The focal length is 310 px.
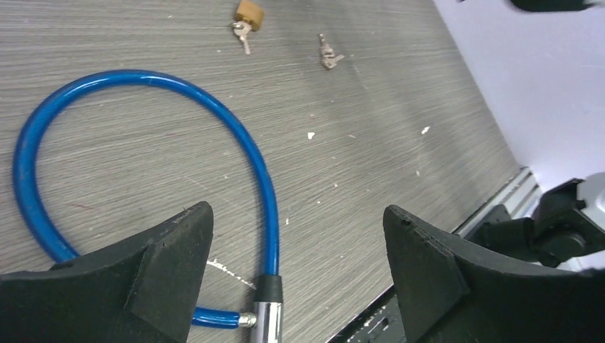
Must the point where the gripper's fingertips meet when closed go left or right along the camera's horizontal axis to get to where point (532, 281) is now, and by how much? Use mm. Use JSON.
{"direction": "right", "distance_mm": 42}

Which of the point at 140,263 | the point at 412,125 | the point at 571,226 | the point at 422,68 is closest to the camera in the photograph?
the point at 140,263

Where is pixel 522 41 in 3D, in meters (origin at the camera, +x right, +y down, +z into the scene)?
(0.437, -0.261, 0.604)

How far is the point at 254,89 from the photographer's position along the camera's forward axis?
0.326 m

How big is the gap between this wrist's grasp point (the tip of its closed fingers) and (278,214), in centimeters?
14.7

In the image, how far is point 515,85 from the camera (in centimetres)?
63.3

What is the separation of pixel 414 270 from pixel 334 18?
0.430 m

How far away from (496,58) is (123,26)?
2.260 feet

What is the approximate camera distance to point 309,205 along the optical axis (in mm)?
317

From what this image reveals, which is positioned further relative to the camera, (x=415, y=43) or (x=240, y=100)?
(x=415, y=43)

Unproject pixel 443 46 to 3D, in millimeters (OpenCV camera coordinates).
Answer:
(292, -262, 632)

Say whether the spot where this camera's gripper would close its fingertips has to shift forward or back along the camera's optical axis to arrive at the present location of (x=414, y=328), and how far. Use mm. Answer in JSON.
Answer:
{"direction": "back", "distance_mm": 41}

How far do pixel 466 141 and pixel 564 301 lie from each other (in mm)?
570

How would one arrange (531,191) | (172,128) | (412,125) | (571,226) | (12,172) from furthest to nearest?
1. (531,191)
2. (412,125)
3. (571,226)
4. (172,128)
5. (12,172)

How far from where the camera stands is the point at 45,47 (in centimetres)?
23.0

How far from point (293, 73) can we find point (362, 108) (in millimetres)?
109

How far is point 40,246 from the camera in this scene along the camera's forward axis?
0.630 feet

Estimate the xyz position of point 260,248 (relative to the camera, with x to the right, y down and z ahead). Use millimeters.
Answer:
(-37, 66, 272)

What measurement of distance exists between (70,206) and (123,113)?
81 mm

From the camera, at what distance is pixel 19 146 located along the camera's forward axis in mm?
196

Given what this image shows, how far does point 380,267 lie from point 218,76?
0.874 feet

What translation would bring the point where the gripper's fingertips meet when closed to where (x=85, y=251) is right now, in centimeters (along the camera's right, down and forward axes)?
(-14.2, 3.4, 5.4)

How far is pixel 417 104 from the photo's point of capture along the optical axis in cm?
49.9

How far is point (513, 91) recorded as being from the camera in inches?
25.13

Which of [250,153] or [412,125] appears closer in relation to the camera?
[250,153]

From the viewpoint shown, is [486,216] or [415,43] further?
[415,43]

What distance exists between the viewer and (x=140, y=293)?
3.22 inches
